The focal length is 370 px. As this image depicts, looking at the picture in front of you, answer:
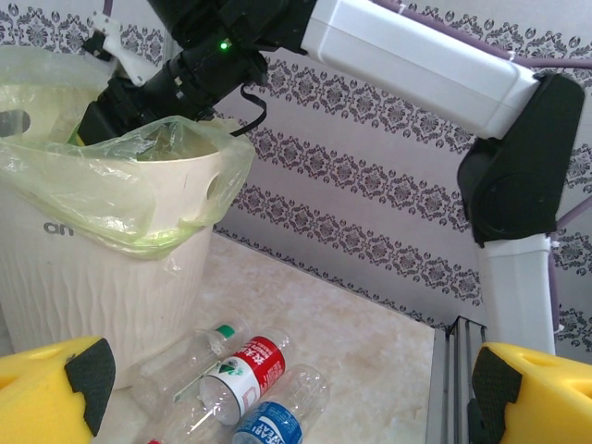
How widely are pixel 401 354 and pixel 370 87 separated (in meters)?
0.46

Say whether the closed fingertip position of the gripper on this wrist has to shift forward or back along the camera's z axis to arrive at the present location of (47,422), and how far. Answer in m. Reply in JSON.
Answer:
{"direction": "back", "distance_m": 0.022}

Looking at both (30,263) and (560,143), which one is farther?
(30,263)

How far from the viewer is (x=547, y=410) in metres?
0.07

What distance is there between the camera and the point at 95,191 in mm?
281

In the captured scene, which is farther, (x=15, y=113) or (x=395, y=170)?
(x=395, y=170)

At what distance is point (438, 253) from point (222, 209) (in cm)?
48.1

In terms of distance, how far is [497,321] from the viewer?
342 millimetres

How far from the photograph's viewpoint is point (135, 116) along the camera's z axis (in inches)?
13.11

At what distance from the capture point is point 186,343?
0.46 meters

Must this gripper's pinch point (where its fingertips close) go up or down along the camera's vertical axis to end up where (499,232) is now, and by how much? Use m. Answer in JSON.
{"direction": "up", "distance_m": 0.028}

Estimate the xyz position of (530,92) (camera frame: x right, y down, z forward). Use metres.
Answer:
(0.176, -0.098, 0.264)

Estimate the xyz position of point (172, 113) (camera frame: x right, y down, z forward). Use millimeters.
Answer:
(-113, -108, 349)

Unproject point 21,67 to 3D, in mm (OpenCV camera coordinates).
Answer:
(-322, -190, 432)

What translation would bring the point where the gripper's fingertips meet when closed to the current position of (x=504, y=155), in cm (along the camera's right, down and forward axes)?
(16.2, -8.7, 18.0)

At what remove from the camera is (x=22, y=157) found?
0.26m

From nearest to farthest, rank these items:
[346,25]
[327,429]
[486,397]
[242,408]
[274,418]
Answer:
[486,397] < [346,25] < [274,418] < [242,408] < [327,429]

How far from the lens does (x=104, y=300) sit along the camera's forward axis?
35.0 centimetres

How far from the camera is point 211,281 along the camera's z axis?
653 mm

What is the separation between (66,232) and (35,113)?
0.742ft

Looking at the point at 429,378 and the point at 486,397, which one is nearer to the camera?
the point at 486,397

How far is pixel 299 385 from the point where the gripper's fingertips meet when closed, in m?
0.37

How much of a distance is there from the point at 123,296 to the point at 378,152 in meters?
0.51

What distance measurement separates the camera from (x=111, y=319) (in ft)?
1.20

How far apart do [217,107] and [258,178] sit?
0.578 feet

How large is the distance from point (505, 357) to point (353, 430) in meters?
0.44

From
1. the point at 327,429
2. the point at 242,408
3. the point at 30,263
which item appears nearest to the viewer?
the point at 30,263
